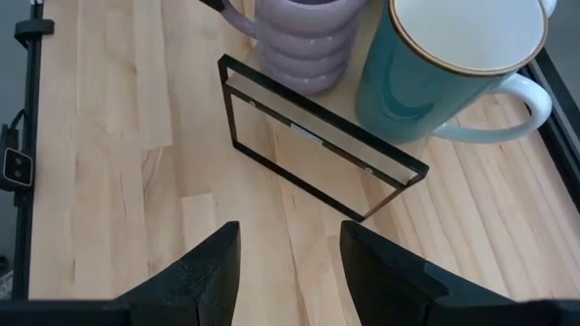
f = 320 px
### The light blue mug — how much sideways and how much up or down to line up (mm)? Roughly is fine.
right by 102, up by 63

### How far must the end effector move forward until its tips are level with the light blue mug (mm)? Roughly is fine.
106

